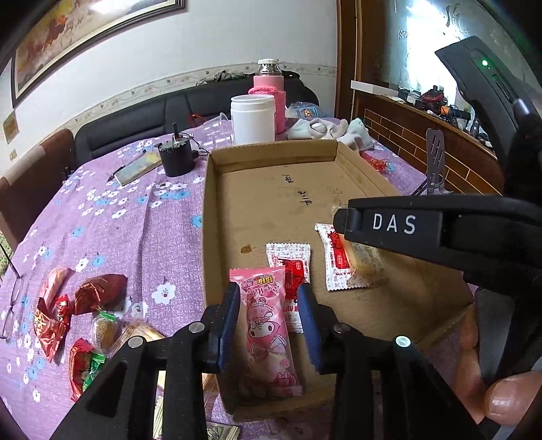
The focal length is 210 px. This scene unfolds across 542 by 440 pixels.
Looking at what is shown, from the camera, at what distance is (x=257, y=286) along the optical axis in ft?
0.45

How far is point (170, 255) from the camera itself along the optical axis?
199 mm

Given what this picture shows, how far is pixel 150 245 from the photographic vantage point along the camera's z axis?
0.21 metres

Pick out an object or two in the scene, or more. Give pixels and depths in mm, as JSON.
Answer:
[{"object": "pink cartoon packet", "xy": [266, 325], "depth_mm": 122}]

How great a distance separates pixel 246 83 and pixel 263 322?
1488 mm

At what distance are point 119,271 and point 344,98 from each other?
1671 mm

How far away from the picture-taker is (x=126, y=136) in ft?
3.49

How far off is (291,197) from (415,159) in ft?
2.85

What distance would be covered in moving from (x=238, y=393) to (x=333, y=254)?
5.32 inches

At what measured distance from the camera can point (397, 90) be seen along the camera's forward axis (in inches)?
34.66

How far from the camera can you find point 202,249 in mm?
152

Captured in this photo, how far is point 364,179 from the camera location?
258mm

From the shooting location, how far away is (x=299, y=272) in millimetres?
162

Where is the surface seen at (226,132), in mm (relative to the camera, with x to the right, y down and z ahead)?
(-85, -205, 382)

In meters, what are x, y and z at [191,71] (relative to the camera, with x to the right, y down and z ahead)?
(-0.557, -1.184, 1.097)

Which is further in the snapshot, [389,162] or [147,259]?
[389,162]

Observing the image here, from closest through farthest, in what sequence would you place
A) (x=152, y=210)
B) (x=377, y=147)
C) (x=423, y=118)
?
1. (x=152, y=210)
2. (x=377, y=147)
3. (x=423, y=118)
